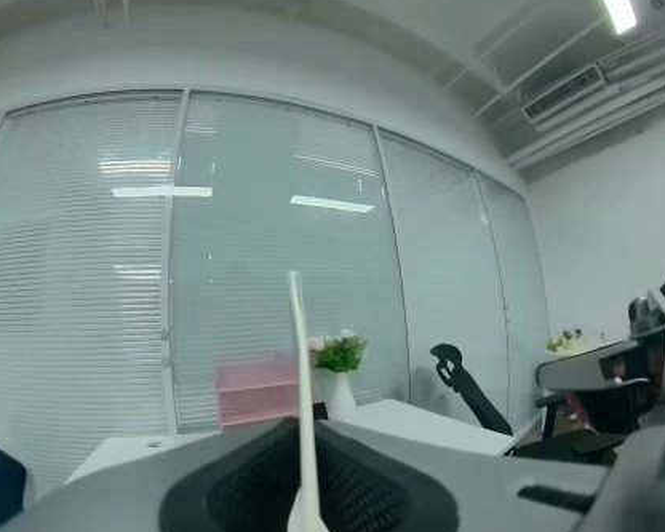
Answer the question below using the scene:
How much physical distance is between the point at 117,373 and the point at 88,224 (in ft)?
1.906

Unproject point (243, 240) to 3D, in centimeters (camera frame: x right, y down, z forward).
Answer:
(-34.9, -10.9, 92.4)

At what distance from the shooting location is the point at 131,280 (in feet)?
2.275

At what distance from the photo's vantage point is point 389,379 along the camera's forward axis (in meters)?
1.067

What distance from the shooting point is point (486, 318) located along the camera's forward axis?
1.578 m

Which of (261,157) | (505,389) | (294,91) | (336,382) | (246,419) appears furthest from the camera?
(505,389)

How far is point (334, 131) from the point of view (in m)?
1.326

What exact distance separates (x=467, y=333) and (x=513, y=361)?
2.590 ft

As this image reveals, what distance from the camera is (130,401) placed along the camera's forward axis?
57.5cm

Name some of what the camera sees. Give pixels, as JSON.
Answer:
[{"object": "notebook", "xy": [302, 381]}]

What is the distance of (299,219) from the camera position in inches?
41.82

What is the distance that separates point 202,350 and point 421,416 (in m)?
0.861

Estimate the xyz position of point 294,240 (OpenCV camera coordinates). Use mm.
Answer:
(-158, -111, 1024)

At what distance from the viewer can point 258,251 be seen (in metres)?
0.938

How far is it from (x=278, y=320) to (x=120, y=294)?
0.605m

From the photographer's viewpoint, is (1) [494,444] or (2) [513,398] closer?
(1) [494,444]

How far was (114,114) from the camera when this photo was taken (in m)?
0.798

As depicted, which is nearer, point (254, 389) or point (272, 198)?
point (254, 389)
